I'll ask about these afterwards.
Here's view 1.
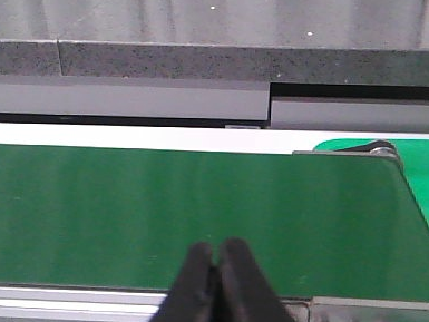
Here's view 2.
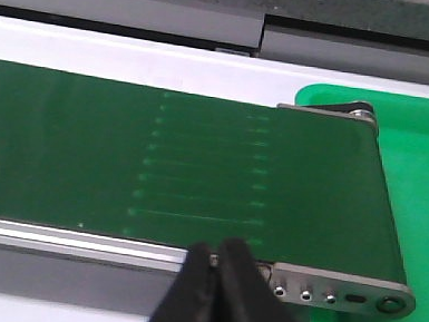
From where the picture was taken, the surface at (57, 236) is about 31 cm away.
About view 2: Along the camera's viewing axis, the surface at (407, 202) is 46 cm out.
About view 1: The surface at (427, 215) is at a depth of 46 cm.
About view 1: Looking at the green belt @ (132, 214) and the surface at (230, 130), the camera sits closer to the green belt @ (132, 214).
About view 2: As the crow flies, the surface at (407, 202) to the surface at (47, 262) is 29 cm.
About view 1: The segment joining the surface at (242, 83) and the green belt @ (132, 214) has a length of 28 cm.
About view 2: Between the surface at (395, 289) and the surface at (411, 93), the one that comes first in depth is the surface at (395, 289).
